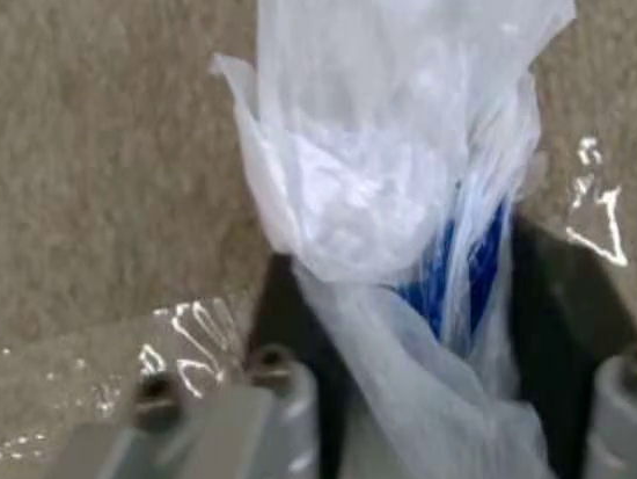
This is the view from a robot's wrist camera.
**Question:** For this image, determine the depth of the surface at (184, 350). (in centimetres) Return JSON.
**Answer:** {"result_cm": 13.3}

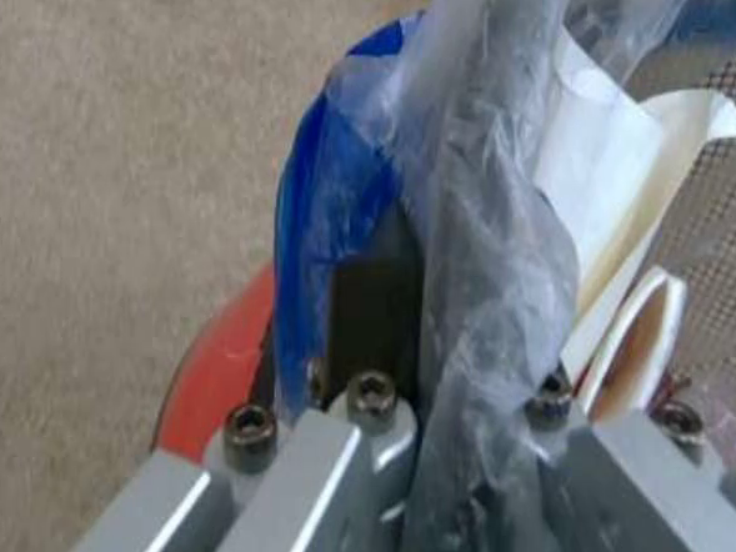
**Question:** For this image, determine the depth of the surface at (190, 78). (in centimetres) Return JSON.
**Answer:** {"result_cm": 55.6}

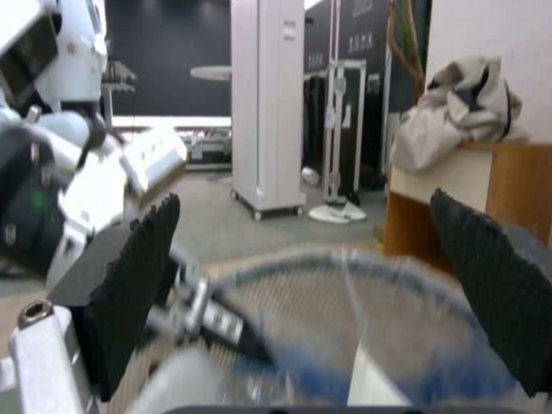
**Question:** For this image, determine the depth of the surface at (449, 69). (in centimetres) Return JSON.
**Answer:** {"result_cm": 95.2}

